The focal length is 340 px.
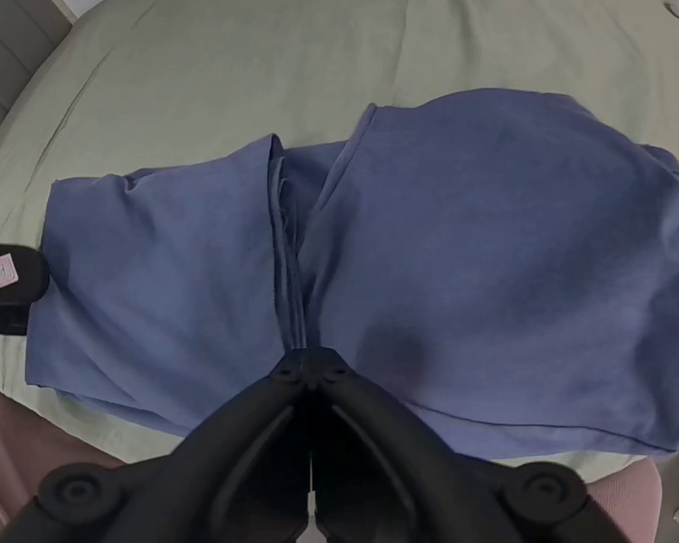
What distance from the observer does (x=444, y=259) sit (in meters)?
0.150

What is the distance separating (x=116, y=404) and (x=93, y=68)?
0.551 m

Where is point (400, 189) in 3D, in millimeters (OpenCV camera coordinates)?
(31, -40, 163)

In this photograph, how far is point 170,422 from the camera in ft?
0.543

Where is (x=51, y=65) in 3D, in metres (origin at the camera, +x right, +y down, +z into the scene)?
(-0.746, -0.502, 0.534)

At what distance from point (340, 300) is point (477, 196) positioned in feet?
0.269

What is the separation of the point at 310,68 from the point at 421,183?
0.159 m

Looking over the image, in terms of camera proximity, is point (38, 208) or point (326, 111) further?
point (38, 208)

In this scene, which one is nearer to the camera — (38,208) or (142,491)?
(142,491)

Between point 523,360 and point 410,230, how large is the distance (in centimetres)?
8.0

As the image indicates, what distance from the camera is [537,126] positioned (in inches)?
5.99

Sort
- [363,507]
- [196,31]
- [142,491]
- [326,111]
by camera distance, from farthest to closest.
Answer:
[196,31]
[326,111]
[363,507]
[142,491]

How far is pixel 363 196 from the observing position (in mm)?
168

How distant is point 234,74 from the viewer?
0.868ft

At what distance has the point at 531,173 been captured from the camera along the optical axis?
0.147 m

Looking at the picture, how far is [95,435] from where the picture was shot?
18.4 centimetres

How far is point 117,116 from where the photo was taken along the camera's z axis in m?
0.299

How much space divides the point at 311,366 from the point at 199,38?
40.6 cm

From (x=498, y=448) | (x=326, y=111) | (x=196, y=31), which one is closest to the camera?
(x=498, y=448)

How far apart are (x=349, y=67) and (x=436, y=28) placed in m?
0.086

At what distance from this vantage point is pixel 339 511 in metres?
0.085

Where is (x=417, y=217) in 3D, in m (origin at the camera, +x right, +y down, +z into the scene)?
(0.037, -0.025, 0.157)

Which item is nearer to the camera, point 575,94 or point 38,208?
point 575,94
